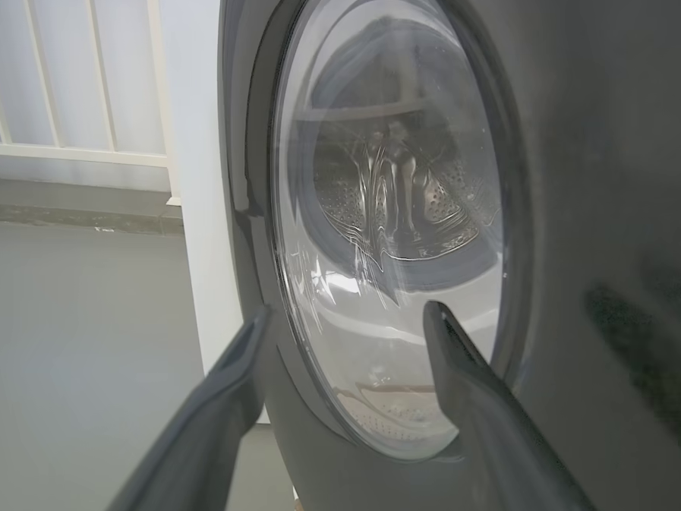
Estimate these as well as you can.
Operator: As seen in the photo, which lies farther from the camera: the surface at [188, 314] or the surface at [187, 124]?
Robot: the surface at [188, 314]
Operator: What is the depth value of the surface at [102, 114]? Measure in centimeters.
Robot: ~113.7 cm
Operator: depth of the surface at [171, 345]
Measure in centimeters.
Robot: ~78.2 cm
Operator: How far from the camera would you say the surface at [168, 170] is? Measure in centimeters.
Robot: ~120.7 cm
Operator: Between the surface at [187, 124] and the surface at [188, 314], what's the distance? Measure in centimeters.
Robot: ~56.8 cm
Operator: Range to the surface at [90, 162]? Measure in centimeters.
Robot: ~126.4 cm
